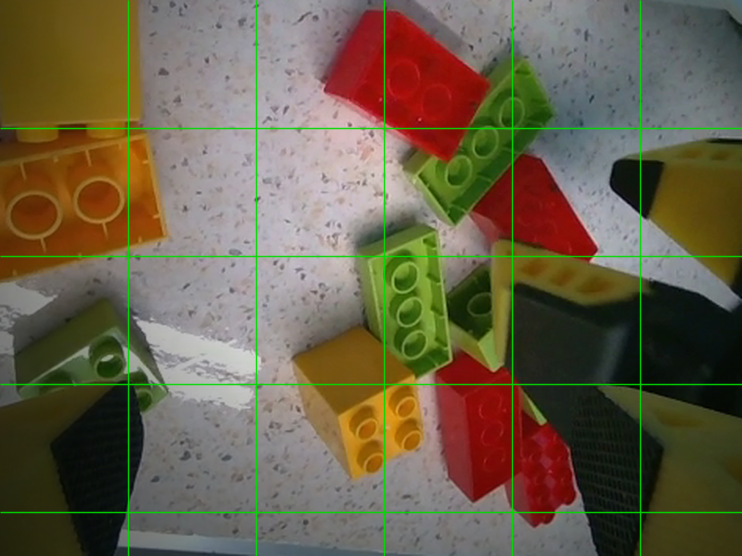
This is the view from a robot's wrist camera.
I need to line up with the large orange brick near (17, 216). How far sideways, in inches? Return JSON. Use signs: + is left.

{"left_in": 3.4}

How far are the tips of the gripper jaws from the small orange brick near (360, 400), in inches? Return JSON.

{"value_in": 4.8}

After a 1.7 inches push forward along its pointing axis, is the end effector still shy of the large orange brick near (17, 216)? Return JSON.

{"value": true}

